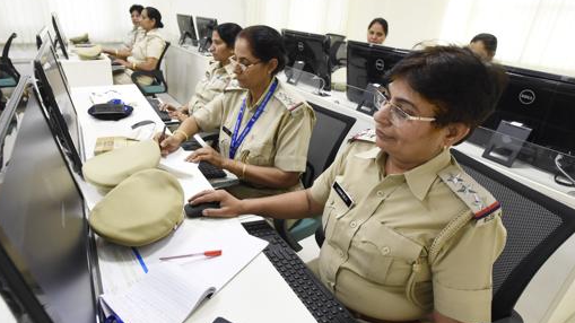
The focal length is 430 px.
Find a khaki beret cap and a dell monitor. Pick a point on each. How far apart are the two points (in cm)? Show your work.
Khaki beret cap: pixel (140, 209), depth ≈ 98.7 cm
Dell monitor: pixel (58, 103), depth ≈ 124.5 cm
Difference across the image ≈ 42.0 cm
Depth difference = 124.5 − 98.7 = 25.8 cm
Straight-line distance = √(difference across the image² + depth difference²) = √(42.0² + 25.8²) = 49.3 cm
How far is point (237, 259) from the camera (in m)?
0.945
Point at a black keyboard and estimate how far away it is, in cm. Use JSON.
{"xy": [304, 282], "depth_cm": 93.3}
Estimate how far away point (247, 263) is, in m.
0.937
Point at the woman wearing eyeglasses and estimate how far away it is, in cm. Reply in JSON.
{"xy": [253, 121], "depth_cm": 151.0}
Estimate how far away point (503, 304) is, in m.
0.937
